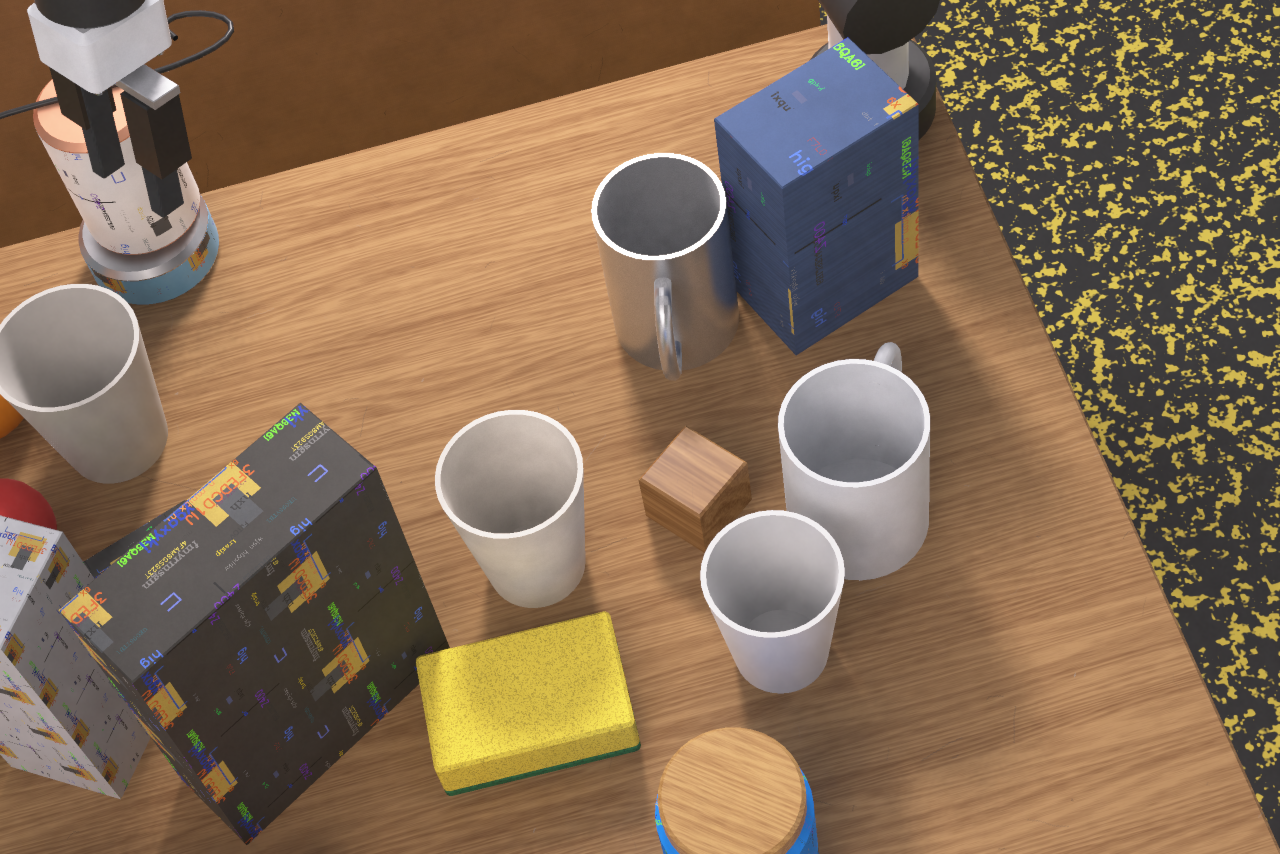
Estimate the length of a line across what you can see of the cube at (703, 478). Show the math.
Real size: about 5.9 cm
Endpoints: (664, 526), (727, 451)
Apparent size = sqrt((727 - 664)^2 + (526 - 451)^2) = 98 px
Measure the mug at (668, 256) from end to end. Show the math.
Real size: about 13.4 cm
Endpoints: (648, 155), (691, 368)
Apparent size = sqrt((691 - 648)^2 + (368 - 155)^2) = 217 px
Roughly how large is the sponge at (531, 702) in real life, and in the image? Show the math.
Real size: about 11.0 cm
Endpoints: (427, 727), (625, 680)
Apparent size = sqrt((625 - 427)^2 + (727 - 680)^2) = 204 px
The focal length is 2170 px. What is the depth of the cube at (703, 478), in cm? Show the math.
Depth = focal length * real size / apparent size = 2170 * 5.9 / 98 = 130.6 cm
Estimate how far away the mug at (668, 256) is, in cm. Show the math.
Depth = focal length * real size / apparent size = 2170 * 13.4 / 217 = 134.0 cm
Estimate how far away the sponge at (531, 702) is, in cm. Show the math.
Depth = focal length * real size / apparent size = 2170 * 11.0 / 204 = 117.0 cm
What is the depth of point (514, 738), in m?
1.170
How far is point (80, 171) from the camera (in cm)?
130.4
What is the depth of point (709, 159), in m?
1.414
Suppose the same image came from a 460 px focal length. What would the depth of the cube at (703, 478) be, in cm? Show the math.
Depth = focal length * real size / apparent size = 460 * 5.9 / 98 = 27.7 cm
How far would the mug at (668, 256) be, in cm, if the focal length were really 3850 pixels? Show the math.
Depth = focal length * real size / apparent size = 3850 * 13.4 / 217 = 237.7 cm
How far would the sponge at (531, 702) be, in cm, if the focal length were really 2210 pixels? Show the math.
Depth = focal length * real size / apparent size = 2210 * 11.0 / 204 = 119.2 cm
